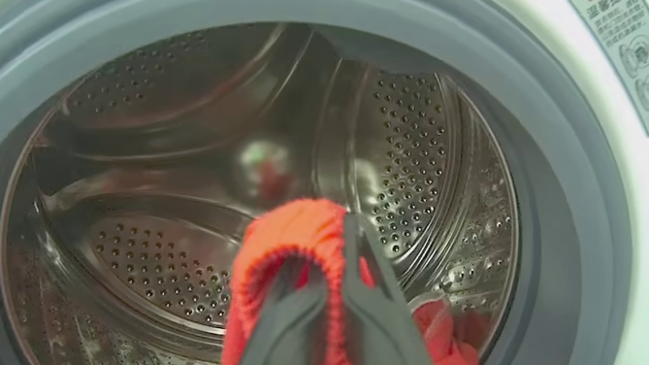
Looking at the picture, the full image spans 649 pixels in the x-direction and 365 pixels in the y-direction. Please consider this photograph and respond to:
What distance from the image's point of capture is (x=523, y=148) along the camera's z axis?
210mm

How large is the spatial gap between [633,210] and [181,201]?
0.45 m

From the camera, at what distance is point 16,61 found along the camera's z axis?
153mm

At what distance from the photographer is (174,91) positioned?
0.48 metres

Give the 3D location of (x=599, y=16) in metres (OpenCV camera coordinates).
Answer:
(0.113, -0.068, 0.186)

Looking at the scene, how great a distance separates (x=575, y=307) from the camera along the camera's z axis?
239 mm

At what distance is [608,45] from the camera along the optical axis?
19.2 cm

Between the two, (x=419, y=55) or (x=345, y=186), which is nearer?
(x=419, y=55)

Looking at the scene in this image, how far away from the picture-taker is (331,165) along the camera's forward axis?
21.82 inches

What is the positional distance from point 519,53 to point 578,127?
0.05 meters

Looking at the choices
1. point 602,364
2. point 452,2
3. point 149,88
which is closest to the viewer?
point 452,2

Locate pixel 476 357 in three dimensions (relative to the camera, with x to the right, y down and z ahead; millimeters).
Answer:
(102, 117, 322)

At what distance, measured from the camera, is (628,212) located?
0.733ft

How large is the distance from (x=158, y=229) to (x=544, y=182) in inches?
17.59

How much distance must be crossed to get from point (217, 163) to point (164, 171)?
5.7 cm

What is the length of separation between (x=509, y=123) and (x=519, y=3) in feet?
0.16

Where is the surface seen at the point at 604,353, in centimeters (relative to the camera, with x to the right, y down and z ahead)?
(14.6, 8.9, 24.6)

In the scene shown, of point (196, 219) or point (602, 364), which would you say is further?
point (196, 219)

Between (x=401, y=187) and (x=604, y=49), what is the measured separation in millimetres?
383

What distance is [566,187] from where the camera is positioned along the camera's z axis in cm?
20.9

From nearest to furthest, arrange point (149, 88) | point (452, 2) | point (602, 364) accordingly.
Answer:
point (452, 2)
point (602, 364)
point (149, 88)

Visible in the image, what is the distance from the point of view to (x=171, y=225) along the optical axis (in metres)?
0.55
